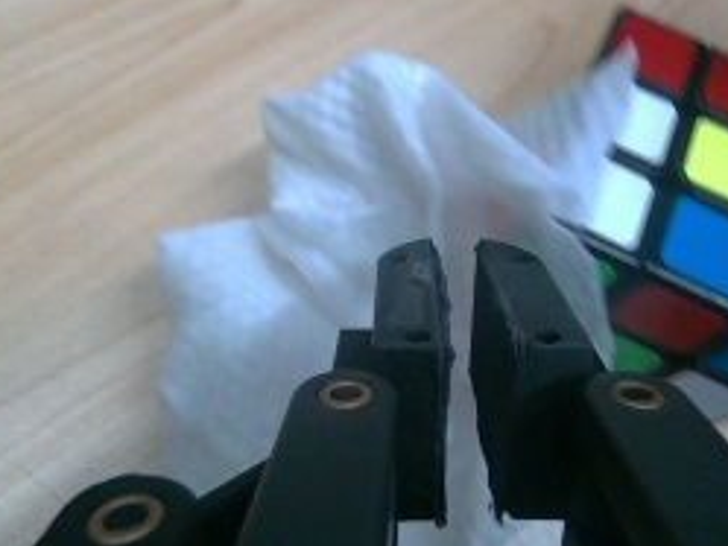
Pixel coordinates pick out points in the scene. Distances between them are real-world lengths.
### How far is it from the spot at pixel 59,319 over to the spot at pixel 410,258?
9cm

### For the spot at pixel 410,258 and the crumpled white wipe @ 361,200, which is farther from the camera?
the crumpled white wipe @ 361,200

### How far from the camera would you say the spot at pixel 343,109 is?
11cm

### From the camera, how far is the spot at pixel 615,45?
11cm

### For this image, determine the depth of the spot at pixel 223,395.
12cm

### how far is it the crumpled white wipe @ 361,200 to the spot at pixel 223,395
4cm

